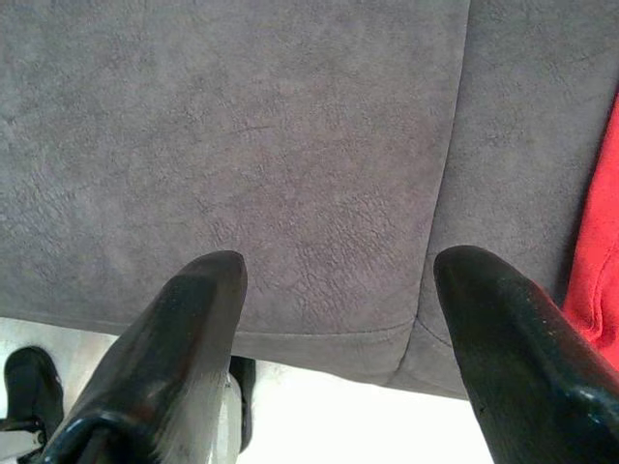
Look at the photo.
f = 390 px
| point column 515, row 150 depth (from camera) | 9.3 inches. |
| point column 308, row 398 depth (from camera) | 24.7 inches. |
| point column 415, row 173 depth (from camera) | 9.4 inches. |
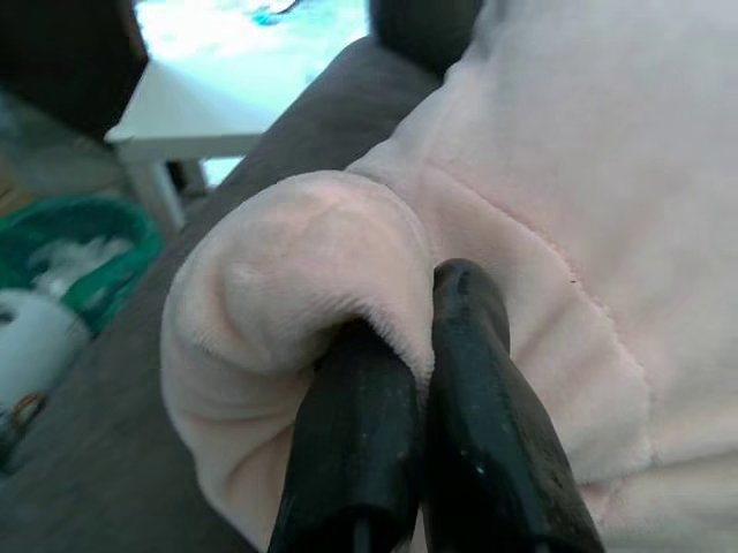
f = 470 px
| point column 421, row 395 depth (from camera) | 2.4 inches. |
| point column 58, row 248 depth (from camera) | 33.1 inches. |
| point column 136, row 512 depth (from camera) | 7.8 inches. |
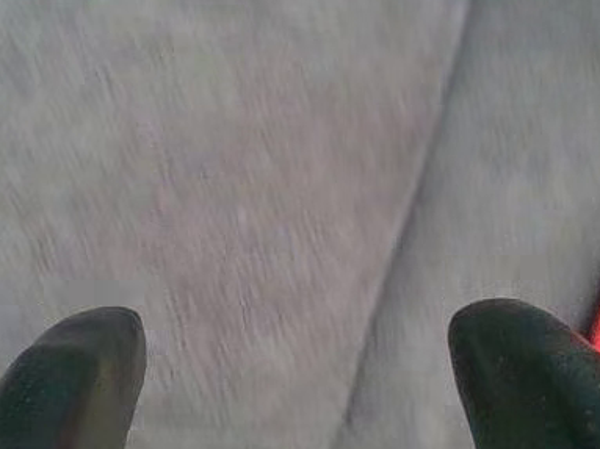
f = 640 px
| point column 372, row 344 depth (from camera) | 10.1 inches. |
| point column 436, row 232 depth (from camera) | 10.2 inches. |
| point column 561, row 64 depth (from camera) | 10.7 inches. |
